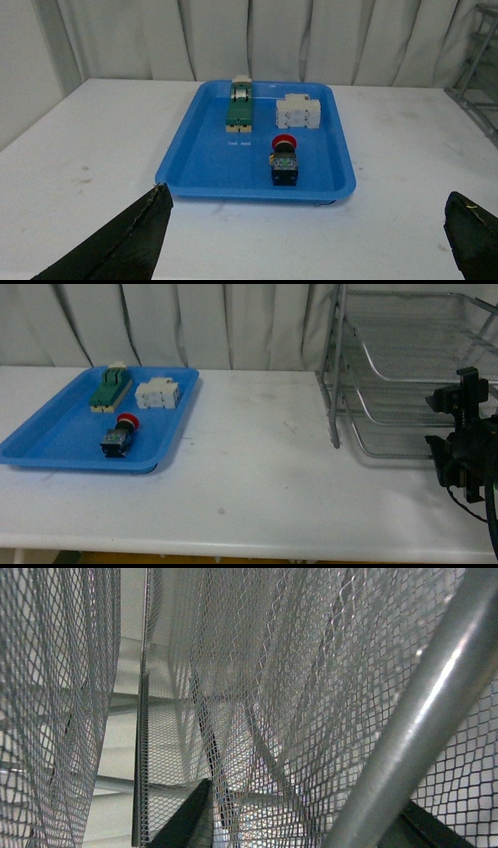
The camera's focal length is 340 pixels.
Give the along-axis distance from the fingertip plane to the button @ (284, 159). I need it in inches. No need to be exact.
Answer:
12
